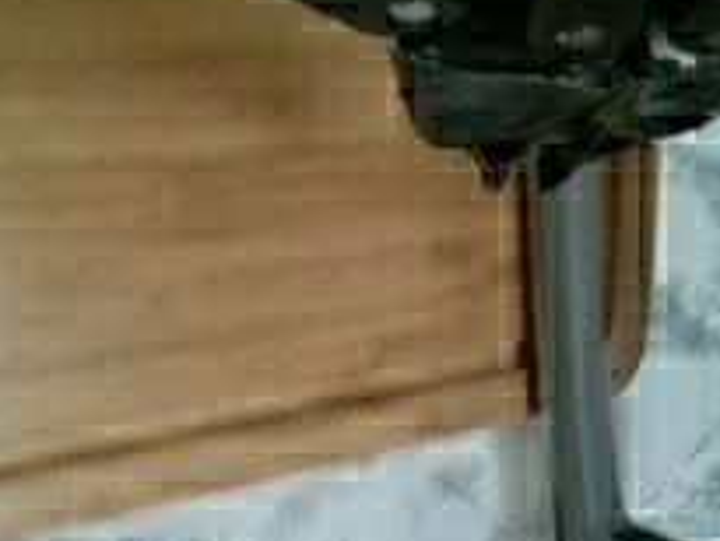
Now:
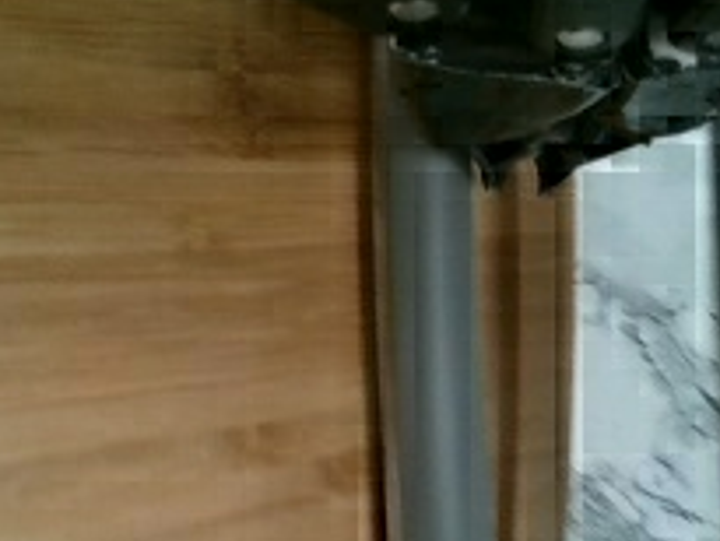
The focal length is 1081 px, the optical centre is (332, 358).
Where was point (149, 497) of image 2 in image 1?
[393, 280]
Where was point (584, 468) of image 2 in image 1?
[662, 279]
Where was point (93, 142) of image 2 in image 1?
[361, 67]
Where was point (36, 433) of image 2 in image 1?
[334, 241]
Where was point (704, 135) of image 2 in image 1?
out of view
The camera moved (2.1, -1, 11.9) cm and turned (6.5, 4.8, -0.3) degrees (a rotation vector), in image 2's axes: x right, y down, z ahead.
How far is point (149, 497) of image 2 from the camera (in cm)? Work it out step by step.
Match in image 1: (393, 280)
Lens distortion: small
Corrected for the turn = (393, 280) rotated by (-6.5, -4.8, 0.3) degrees = (302, 403)
Disparity in x = 302 - 149 = 153 px
Pixels from centre = 302 - 332 = -30 px
Depth = (focal length * move right - pixels from centre * move ahead) / disparity = (1081 * 2.1 - (-30) * 11.9) / 153 = (2270.1 - (-357)) / 153 = 2627.1 / 153 = 17.2 cm
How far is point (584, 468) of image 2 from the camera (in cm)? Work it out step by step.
Match in image 1: (662, 279)
Lens distortion: small
Corrected for the turn = (662, 279) rotated by (-6.5, -4.8, 0.3) degrees = (565, 404)
Disparity in y = 404 - 468 = -64 px
Pixels from centre = 404 - 358 = 46 px
Depth = (focal length * move down - pixels from centre * move ahead) / disparity = (1081 * (-1) - 46 * 11.9) / (-64) = (-1081 - 547.4) / (-64) = -1628.4 / (-64) = 25.4 cm
